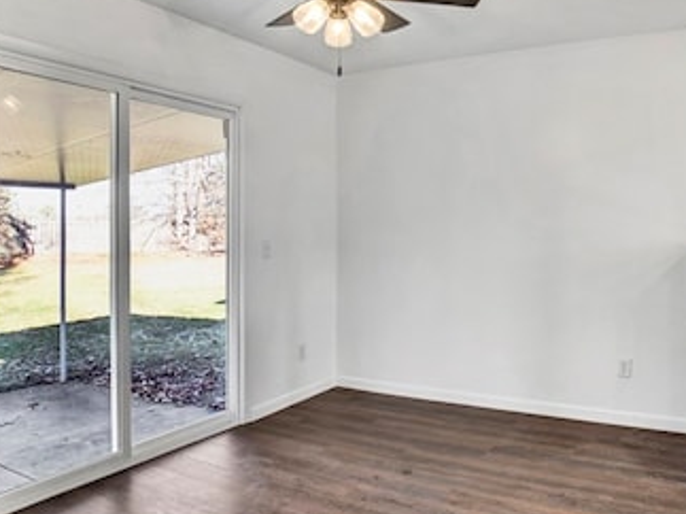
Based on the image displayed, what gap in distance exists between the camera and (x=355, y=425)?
4.21 meters

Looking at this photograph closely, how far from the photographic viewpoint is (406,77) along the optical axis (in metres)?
4.82

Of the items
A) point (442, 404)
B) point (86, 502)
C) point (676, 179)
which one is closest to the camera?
point (86, 502)

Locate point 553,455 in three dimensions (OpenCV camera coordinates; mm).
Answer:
(1262, 1183, 3575)

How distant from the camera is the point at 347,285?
520cm

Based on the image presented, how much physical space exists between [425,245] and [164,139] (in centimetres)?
212

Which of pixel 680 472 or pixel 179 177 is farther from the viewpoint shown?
pixel 179 177

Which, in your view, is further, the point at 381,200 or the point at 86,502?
the point at 381,200

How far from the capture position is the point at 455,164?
467 centimetres

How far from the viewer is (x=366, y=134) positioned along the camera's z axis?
5.05 meters

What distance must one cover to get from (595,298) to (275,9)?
2.84 meters

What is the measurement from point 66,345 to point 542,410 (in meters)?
3.15

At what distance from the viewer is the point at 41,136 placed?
3225 millimetres

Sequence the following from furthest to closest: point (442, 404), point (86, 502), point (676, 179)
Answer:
1. point (442, 404)
2. point (676, 179)
3. point (86, 502)

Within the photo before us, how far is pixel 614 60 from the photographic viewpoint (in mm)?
4021

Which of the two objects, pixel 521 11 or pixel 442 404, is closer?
pixel 521 11

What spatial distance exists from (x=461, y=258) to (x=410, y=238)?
46cm

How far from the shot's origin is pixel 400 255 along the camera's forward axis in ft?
16.2

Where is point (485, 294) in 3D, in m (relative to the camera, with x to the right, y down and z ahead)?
(1.09, 0.28, 4.57)

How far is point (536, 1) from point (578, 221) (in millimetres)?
1568

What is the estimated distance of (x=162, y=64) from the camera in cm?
367

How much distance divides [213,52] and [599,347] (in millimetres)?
3283

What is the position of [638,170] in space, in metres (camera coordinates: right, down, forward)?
(2.01, -0.58, 4.00)
